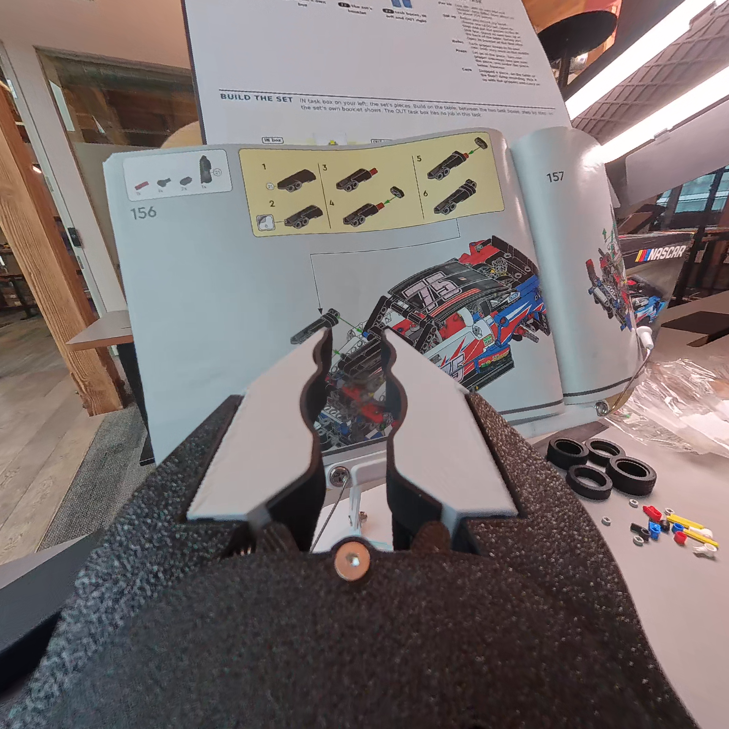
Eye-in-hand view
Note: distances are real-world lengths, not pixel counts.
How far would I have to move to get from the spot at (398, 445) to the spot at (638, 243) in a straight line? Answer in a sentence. The direct distance between the spot at (398, 445) and the spot at (638, 243) works out to 581 mm.
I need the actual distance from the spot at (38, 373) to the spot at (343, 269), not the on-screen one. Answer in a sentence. The distance from the spot at (38, 373) to the spot at (343, 269) is 3947 mm.
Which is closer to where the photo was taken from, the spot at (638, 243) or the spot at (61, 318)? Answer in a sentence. Between the spot at (638, 243) and the spot at (61, 318), the lens is nearest to the spot at (638, 243).
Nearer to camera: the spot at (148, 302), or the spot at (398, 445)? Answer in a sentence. Looking at the spot at (148, 302) and the spot at (398, 445), what sits nearer the lens is the spot at (398, 445).
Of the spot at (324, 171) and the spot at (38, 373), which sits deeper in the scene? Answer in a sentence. Between the spot at (324, 171) and the spot at (38, 373), the more distant from the lens is the spot at (38, 373).
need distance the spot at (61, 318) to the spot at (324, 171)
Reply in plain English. Straight-line distance, the spot at (61, 318) to the spot at (324, 171): 2351 mm.
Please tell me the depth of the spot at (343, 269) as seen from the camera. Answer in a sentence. In camera coordinates, the spot at (343, 269) has a depth of 185 mm.
